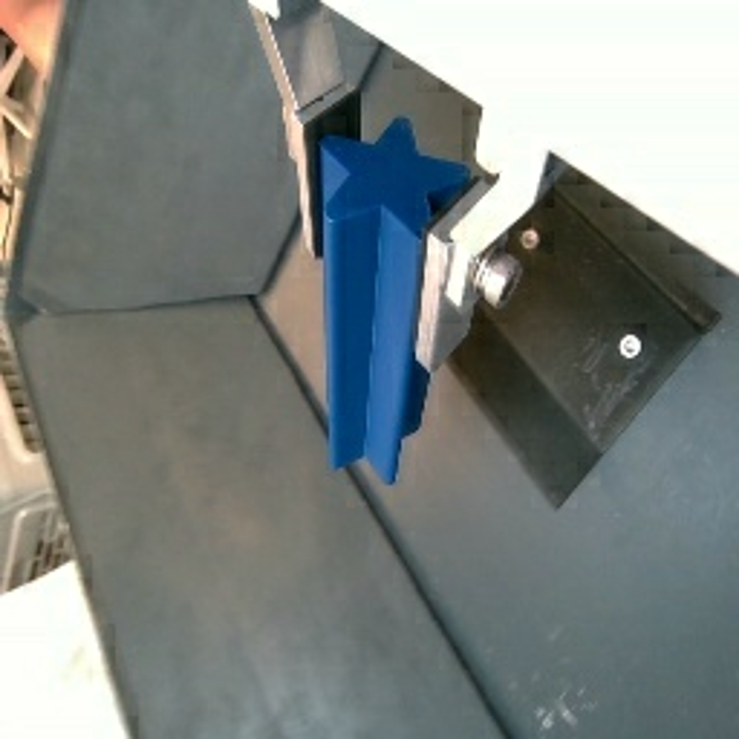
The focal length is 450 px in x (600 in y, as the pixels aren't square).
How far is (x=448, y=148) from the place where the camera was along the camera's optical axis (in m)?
0.325

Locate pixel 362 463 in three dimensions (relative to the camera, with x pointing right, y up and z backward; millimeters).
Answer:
(1, -59, -377)

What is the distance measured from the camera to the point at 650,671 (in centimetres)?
25.9

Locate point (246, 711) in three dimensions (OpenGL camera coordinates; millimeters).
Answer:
(-79, -178, -309)

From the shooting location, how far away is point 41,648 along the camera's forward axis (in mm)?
318

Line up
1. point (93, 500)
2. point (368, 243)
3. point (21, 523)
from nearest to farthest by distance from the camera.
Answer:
point (368, 243)
point (93, 500)
point (21, 523)

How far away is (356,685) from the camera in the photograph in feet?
1.027

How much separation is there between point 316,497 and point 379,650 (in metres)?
0.099

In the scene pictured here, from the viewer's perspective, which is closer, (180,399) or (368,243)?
(368,243)

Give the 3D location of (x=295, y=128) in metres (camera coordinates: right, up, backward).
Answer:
(-0.019, 0.052, -0.129)

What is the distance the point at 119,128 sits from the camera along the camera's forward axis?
1.241 feet

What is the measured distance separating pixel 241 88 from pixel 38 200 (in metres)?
0.207

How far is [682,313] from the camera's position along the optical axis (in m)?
0.241

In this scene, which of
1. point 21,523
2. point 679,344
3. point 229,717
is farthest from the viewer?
point 21,523

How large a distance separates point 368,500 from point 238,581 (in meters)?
0.111

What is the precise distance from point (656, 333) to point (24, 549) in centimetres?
98.9

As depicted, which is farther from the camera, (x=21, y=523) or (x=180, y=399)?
(x=21, y=523)

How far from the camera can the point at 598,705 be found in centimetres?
27.5

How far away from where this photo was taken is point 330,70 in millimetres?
126

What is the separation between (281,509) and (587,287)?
25.2cm

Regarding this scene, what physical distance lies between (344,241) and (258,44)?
293 mm

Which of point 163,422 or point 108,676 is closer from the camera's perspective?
point 108,676

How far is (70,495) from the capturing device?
0.372 m
